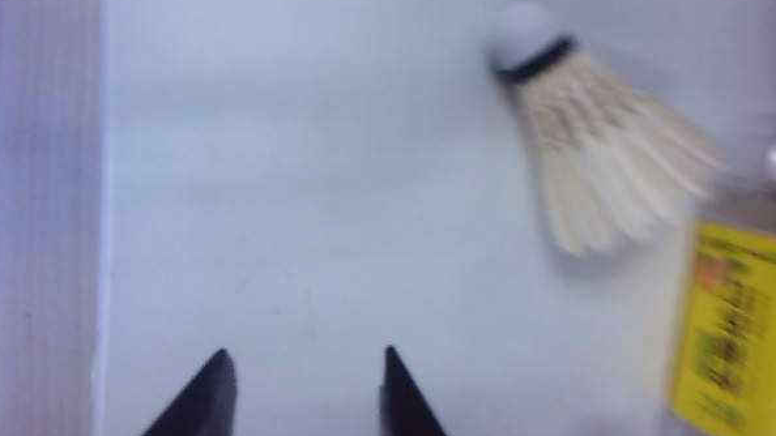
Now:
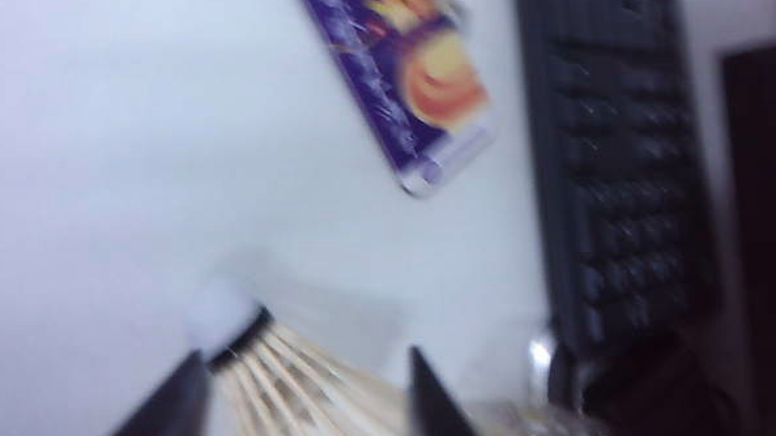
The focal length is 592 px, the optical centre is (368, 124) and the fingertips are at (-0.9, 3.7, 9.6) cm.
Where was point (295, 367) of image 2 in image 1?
[595, 92]
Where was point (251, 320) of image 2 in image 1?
[556, 43]
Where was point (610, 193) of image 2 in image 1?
out of view
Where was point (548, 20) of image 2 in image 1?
out of view
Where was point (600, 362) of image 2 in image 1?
out of view
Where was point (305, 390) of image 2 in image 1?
[602, 113]
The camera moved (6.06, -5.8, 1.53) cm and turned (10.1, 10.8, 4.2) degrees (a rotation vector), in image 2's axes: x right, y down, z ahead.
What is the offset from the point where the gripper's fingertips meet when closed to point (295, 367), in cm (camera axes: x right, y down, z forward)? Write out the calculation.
In image 1: (595, 92)
Lens distortion: small
Without the rotation = (595, 92) rotated by (-10.1, -10.8, -4.2) degrees = (476, 184)
Parallax in y = 184 - 367 = -183 px
Pixels from centre = 184 - 124 = 60 px
Depth = (focal length * move down - pixels from centre * move ahead) / parallax = (592 * (-5.8) - 60 * 1.53) / (-183) = (-3433.6 - 91.8) / (-183) = -3525.4 / (-183) = 19.3 cm
Right of the camera = (x - centre x) * depth / focal length = (295 - 368) * 19.3 / 592 = -2.4 cm
Down from the camera = (y - centre y) * depth / focal length = (367 - 124) * 19.3 / 592 = 7.9 cm
Offset = (right, down, depth) - fingertips = (-2.4, 7.9, 19.3) - (-0.9, 3.7, 9.6) = (-1.5, 4.2, 9.7) cm
Would closing now pinch that exact spot? no
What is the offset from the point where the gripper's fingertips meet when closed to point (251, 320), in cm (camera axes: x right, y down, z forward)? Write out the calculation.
In image 1: (556, 43)
Lens distortion: small
Without the rotation = (556, 43) rotated by (-10.1, -10.8, -4.2) degrees = (435, 140)
Parallax in x = 435 - 251 = 184 px
Pixels from centre = 435 - 368 = 67 px
Depth = (focal length * move right - pixels from centre * move ahead) / parallax = (592 * 6.06 - 67 * 1.53) / 184 = (3587.52 - 102.51) / 184 = 3485.01 / 184 = 18.9 cm
Right of the camera = (x - centre x) * depth / focal length = (251 - 368) * 18.9 / 592 = -3.7 cm
Down from the camera = (y - centre y) * depth / focal length = (320 - 124) * 18.9 / 592 = 6.3 cm
Offset = (right, down, depth) - fingertips = (-3.7, 6.3, 18.9) - (-0.9, 3.7, 9.6) = (-2.8, 2.6, 9.3) cm
Would closing now pinch that exact spot? no
